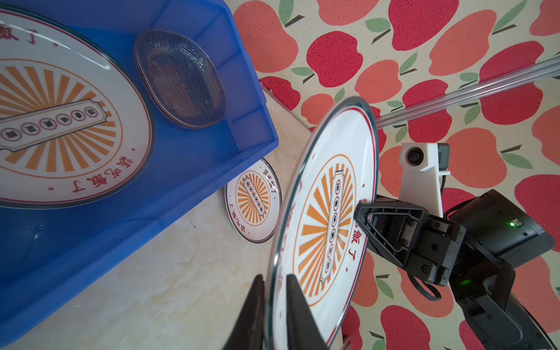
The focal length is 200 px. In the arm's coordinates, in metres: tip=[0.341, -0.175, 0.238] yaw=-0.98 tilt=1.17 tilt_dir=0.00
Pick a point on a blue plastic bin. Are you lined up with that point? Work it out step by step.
Blue plastic bin: pixel (61, 247)
Where the gripper would land if lowered vertically: (111, 273)
Error right in the picture: about -0.047 m
Error up in the picture: about 0.023 m
Picture right, in the arm's axes = (cos(yaw), sin(yaw)) = (cos(-0.98), sin(-0.98)) = (0.557, -0.830)
Picture up, in the arm's axes = (-sin(yaw), cos(yaw)) = (0.830, 0.557)
Move = error right * picture right + error up * picture up = -0.047 * (0.557, -0.830) + 0.023 * (0.830, 0.557) = (-0.007, 0.052) m
Goal = tip + move = (0.341, -0.175) + (-0.007, 0.052) = (0.334, -0.123) m
Length of the move = sqrt((-0.007)^2 + 0.052^2) = 0.052 m
Lined up (within 0.02 m)? 0.052 >= 0.02, so no
